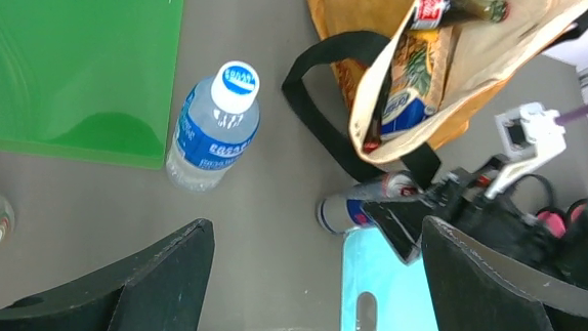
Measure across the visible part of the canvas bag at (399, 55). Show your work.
Actual span ≈ 33.2 cm
Edge pixels: (289, 73), (587, 27)
Span in the image = √((587 − 289)² + (73 − 27)²) = 302 px
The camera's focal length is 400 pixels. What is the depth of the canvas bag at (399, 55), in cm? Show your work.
Depth = focal length × actual span ÷ span in the image = 400 × 33.2 ÷ 302 = 44.0 cm
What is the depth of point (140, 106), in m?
0.449
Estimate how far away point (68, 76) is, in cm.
42.4
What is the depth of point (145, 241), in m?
0.416
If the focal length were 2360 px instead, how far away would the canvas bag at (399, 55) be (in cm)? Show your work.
Depth = focal length × actual span ÷ span in the image = 2360 × 33.2 ÷ 302 = 259.4 cm
